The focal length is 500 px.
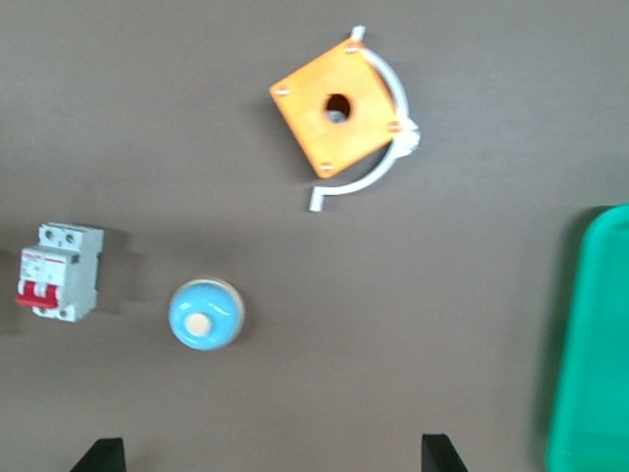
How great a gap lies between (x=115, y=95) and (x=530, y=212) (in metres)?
0.37

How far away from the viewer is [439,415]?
1.519 feet

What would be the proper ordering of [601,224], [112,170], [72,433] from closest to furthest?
[601,224]
[112,170]
[72,433]

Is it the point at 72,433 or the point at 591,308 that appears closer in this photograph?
the point at 591,308

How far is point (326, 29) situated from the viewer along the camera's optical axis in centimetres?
42.5

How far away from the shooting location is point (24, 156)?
0.44 meters

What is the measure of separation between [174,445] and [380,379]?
0.21m

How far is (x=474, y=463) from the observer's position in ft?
1.53

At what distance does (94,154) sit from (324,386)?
0.963ft

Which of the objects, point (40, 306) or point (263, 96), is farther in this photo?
point (263, 96)

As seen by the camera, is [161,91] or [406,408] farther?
[406,408]

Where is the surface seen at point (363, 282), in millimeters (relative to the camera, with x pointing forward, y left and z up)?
(450, -43, -42)

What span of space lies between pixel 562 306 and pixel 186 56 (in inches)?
15.50

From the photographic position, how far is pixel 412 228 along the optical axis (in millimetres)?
443

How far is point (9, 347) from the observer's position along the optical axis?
0.46 m

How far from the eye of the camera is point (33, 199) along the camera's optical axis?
17.55 inches

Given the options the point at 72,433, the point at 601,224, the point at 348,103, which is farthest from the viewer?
the point at 72,433

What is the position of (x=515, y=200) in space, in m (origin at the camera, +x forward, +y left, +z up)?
(0.439, -0.174, 0.030)

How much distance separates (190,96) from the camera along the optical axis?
433 mm

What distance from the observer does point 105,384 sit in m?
0.47

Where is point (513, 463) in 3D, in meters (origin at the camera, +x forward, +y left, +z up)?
(0.467, -0.190, -0.216)

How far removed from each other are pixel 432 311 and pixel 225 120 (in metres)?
0.25

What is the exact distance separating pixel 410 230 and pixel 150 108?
24.8 cm
